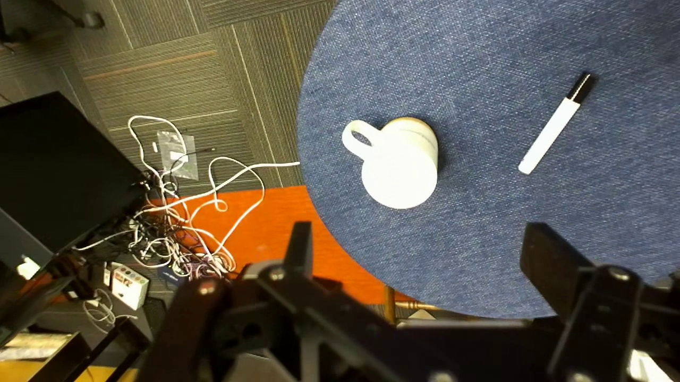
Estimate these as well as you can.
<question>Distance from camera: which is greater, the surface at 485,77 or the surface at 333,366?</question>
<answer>surface at 485,77</answer>
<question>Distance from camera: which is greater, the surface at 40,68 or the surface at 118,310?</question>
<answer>surface at 118,310</answer>
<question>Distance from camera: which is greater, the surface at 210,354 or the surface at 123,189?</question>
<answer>surface at 123,189</answer>
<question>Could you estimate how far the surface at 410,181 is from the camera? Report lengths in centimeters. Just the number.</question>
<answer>46.3</answer>
